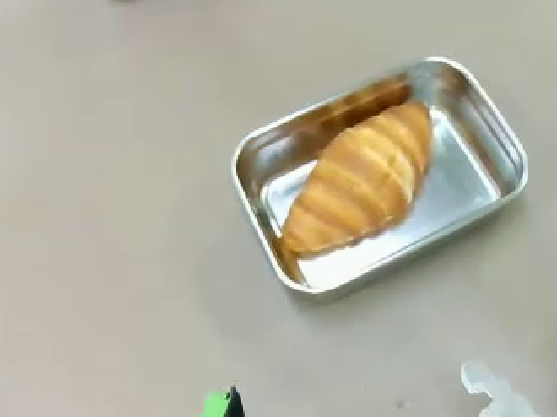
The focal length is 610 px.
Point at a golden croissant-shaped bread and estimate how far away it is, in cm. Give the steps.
Pixel: (360, 189)
Edges: (288, 216), (430, 148)
Size in pixels = sqrt((430 - 288)^2 + (216 - 148)^2) = 157 px
True size: about 11.3 cm
Distance = focal length * true size / size in pixels = 610 * 11.3 / 157 = 43.9 cm
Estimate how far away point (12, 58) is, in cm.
52.8
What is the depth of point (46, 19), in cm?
54.4
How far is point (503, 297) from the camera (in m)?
0.422
